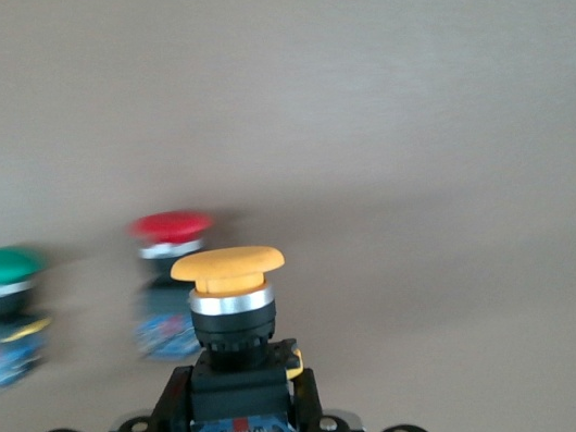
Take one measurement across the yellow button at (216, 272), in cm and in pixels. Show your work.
Real span ≈ 3.7 cm
Opposite edges: (175, 278), (280, 265)
Apparent span = √((280 − 175)² + (278 − 265)²) = 106 px
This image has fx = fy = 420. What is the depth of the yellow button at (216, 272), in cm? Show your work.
Depth = focal length × real span / apparent span = 420 × 3.7 / 106 = 14.7 cm
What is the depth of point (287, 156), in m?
0.24
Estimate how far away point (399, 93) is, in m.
0.23
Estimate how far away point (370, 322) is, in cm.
25.2
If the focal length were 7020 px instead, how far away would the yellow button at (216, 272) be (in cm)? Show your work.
Depth = focal length × real span / apparent span = 7020 × 3.7 / 106 = 245.0 cm
